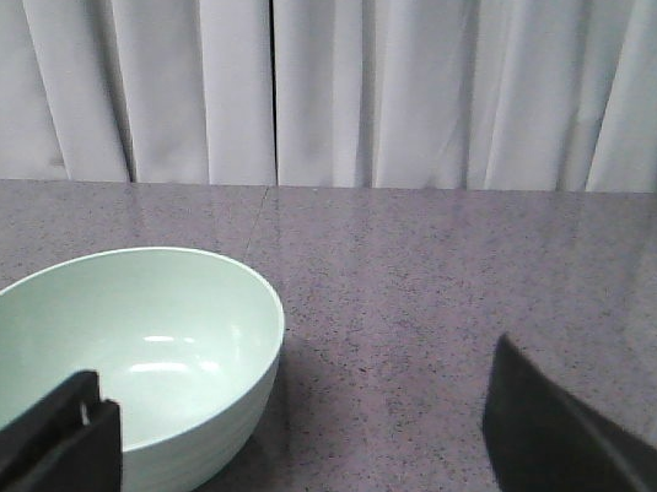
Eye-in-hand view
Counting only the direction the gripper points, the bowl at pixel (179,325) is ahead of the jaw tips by 30.6 centimeters.
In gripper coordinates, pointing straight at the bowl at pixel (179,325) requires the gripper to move down.
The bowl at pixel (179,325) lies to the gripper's left.
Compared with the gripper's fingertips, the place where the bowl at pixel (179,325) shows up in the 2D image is higher.
